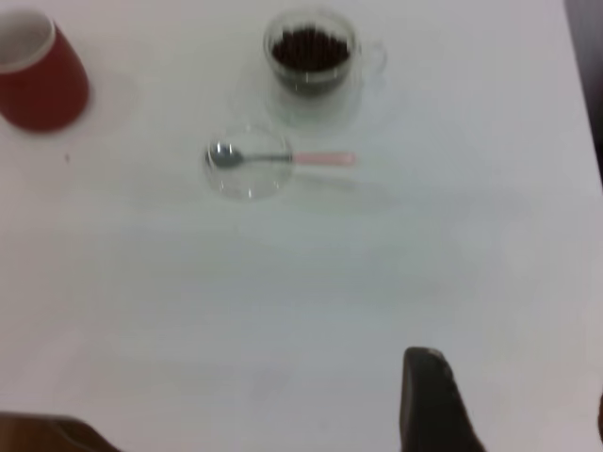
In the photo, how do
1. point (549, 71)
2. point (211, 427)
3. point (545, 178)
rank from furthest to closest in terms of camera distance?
point (549, 71) > point (545, 178) > point (211, 427)

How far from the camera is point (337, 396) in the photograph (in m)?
0.45

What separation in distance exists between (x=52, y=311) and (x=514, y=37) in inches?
20.98

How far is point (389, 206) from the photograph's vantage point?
0.53 m

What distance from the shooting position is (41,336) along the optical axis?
0.48 metres

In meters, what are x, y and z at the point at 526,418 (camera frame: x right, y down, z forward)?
(0.174, 0.142, 0.439)

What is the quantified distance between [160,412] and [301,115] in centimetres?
30.8

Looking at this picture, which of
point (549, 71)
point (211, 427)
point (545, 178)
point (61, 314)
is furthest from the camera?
point (549, 71)

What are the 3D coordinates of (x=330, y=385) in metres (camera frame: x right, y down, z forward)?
(0.027, 0.122, 0.453)

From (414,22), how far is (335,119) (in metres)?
0.16

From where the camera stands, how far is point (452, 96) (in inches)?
22.93

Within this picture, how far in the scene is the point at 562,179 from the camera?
53.6cm

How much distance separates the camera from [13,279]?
500 mm

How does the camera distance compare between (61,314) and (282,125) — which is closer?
(61,314)

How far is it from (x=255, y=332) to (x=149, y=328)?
88 millimetres

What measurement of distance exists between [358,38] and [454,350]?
347 millimetres

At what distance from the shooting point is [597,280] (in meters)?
0.49

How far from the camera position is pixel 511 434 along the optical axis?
43.4cm

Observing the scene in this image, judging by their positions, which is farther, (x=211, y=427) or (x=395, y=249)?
(x=395, y=249)

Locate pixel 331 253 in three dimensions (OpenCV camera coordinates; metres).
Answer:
(0.031, 0.020, 0.506)

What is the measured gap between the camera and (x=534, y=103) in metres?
0.58

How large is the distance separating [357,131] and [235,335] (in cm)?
23.5

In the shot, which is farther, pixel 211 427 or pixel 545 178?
pixel 545 178
